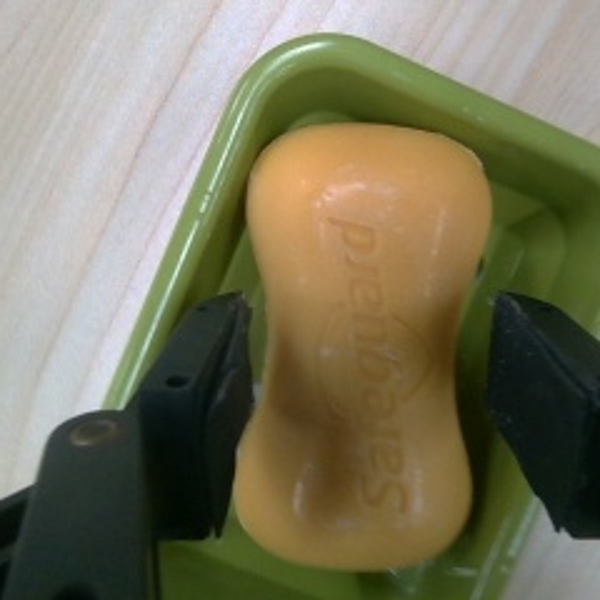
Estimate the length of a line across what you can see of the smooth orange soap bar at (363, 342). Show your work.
Real size ≈ 7.3 cm
Edges: (353, 569), (373, 127)
Apparent size = √((373 - 353)² + (569 - 127)²) = 442 px
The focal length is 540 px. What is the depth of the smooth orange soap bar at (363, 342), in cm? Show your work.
Distance = focal length · real size / apparent size = 540 · 7.3 / 442 = 8.9 cm
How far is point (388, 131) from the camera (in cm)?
9.3
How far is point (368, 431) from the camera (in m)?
0.09
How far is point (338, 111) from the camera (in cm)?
12.5
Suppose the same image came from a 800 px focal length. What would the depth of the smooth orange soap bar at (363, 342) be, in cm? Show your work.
Distance = focal length · real size / apparent size = 800 · 7.3 / 442 = 13.2 cm
